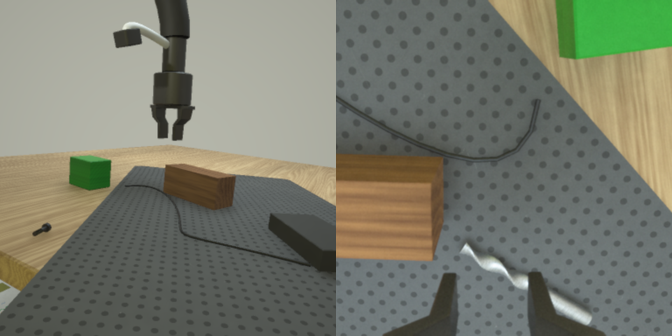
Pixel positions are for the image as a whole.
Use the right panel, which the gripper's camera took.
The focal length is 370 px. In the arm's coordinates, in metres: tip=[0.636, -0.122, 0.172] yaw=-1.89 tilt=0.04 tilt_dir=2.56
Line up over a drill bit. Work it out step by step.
Drill bit: at (521, 283)
Where the gripper would land: (492, 211)
Error right in the image: about 0.020 m
Error up in the image: about -0.053 m
Image right, in the arm's axes = (cos(yaw), sin(yaw)) = (cos(-1.89), sin(-1.89)) = (-0.314, -0.949)
Image up, in the arm's axes = (-sin(yaw), cos(yaw)) = (0.949, -0.314)
Move = error right * image right + error up * image up = 0.020 * (-0.314, -0.949) + (-0.053) * (0.949, -0.314) = (-0.057, -0.002) m
Target = tip + move = (0.636, -0.122) + (-0.057, -0.002) = (0.579, -0.124) m
Distance to move = sqrt((-0.057)^2 + (-0.002)^2) = 0.057 m
Lined up before moving (within 0.02 m)? 0.057 >= 0.02, so no
